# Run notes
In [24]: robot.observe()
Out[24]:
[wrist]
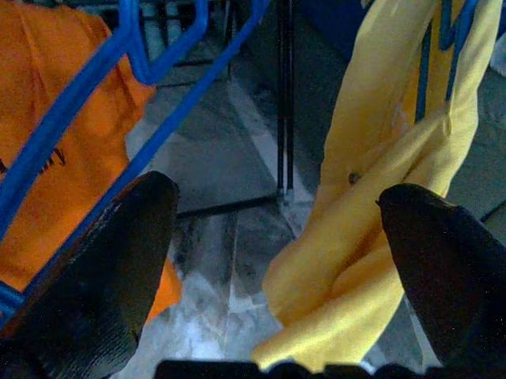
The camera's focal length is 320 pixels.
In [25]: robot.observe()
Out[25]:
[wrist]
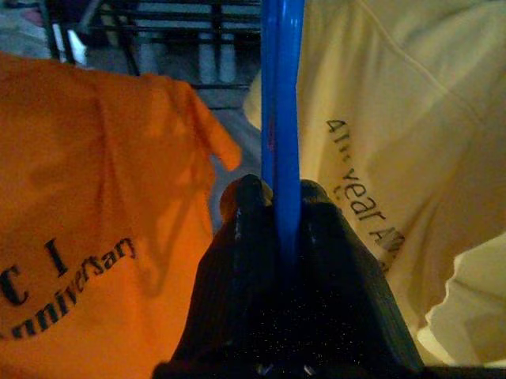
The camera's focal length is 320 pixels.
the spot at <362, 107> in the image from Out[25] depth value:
0.262 metres
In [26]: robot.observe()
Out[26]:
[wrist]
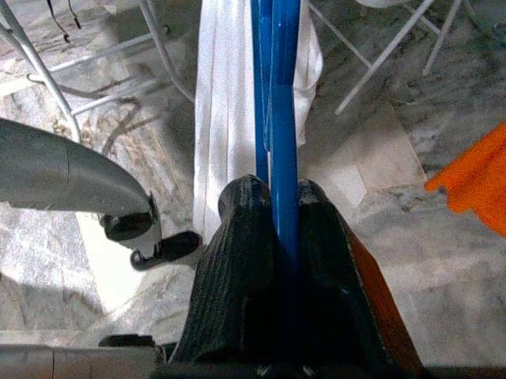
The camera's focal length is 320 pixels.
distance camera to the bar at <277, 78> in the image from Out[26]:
0.083 metres
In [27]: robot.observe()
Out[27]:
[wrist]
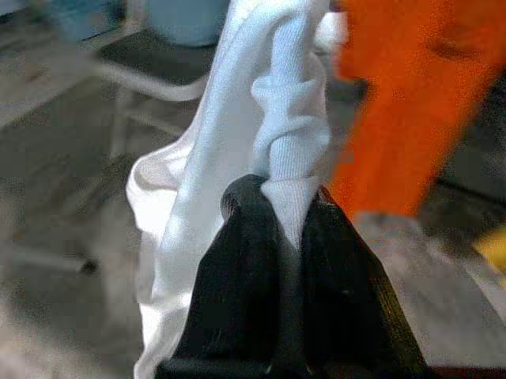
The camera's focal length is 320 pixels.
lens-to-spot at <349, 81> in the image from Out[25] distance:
0.259 metres
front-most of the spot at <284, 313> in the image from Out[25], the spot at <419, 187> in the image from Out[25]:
the spot at <284, 313> in the image from Out[25]
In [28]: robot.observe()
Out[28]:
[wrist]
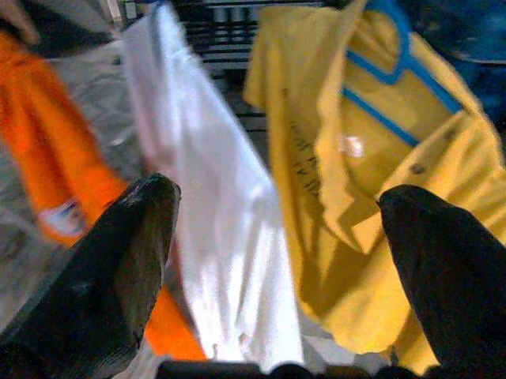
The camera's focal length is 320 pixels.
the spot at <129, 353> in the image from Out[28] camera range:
0.067 metres
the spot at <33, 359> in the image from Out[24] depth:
0.052 metres
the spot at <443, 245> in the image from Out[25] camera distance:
0.234 metres
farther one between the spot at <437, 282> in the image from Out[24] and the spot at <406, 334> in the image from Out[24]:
the spot at <406, 334> in the image from Out[24]
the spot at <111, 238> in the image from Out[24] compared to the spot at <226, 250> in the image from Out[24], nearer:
the spot at <111, 238> in the image from Out[24]
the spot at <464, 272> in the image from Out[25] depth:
0.224 metres
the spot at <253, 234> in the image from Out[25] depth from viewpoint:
0.065 metres
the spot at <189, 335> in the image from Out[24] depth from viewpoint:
0.714 metres
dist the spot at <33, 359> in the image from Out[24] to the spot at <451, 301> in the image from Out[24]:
0.083 metres
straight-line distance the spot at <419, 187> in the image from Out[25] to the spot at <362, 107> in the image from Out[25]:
0.079 metres
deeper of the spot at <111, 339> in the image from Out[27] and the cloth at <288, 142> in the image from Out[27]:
the spot at <111, 339> in the image from Out[27]
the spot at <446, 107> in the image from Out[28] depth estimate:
0.278 metres
